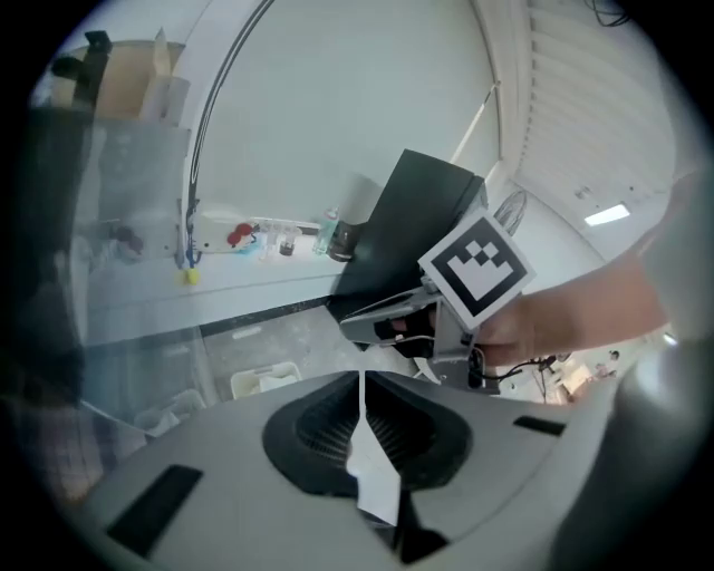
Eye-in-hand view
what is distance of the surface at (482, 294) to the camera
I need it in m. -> approx. 0.10 m
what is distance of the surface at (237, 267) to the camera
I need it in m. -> approx. 0.58 m
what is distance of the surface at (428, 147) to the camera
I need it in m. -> approx. 1.03 m
